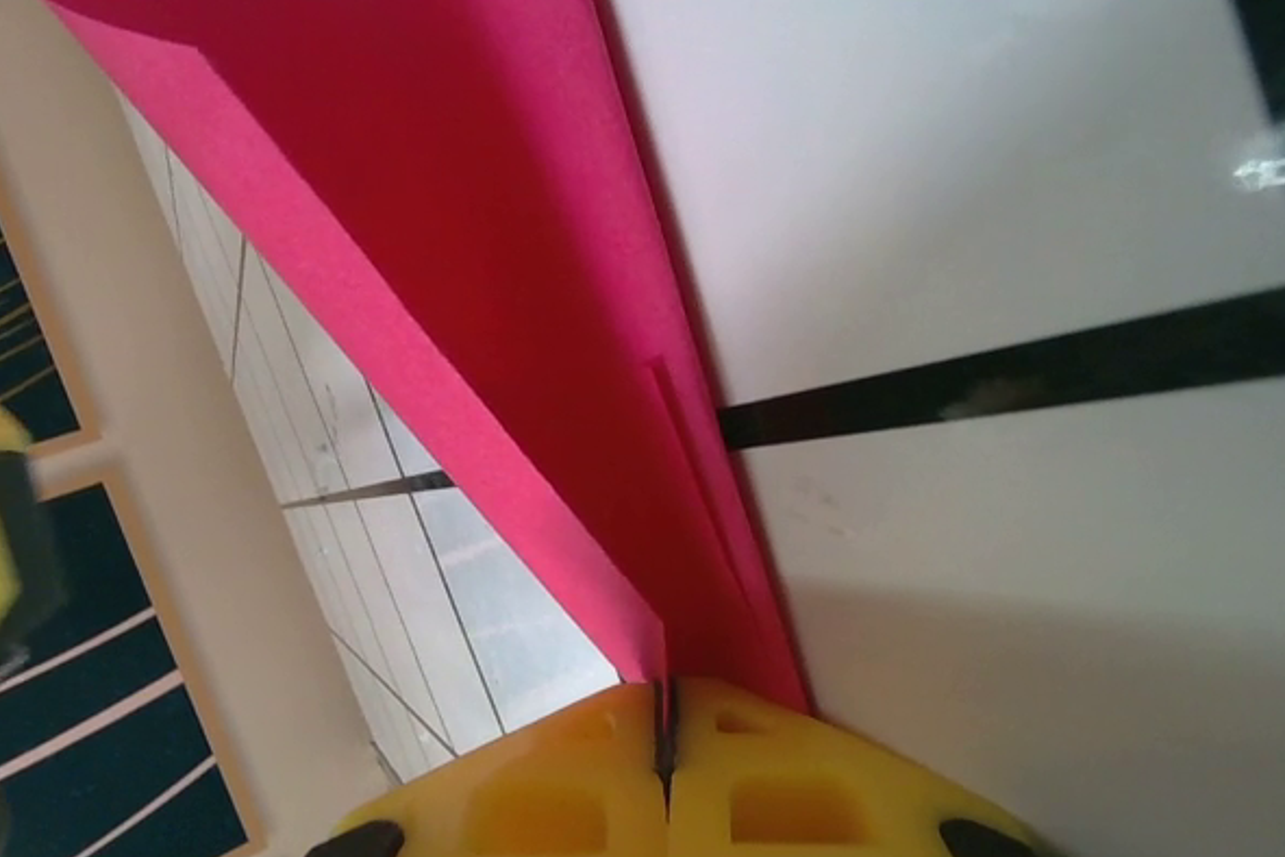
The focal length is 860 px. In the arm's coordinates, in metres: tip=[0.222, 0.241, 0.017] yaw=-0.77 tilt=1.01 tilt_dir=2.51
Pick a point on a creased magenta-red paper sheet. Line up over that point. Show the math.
Creased magenta-red paper sheet: pixel (372, 64)
Spot straight below the gripper: (731, 693)
Gap right in the image ≈ -0.029 m
Gap up in the image ≈ 0.066 m
Image right, in the arm's axes = (cos(yaw), sin(yaw)) = (cos(-0.77), sin(-0.77)) = (0.718, -0.696)
Image up, in the arm's axes = (-sin(yaw), cos(yaw)) = (0.696, 0.718)
Move = gap right × image right + gap up × image up = -0.029 × (0.718, -0.696) + 0.066 × (0.696, 0.718) = (0.025, 0.068) m
Goal = tip + move = (0.222, 0.241) + (0.025, 0.068) = (0.247, 0.309) m
Length of the move = √(0.025² + 0.068²) = 0.072 m
Lined up before the move (within 0.02 m)? 0.072 ≥ 0.02, so no
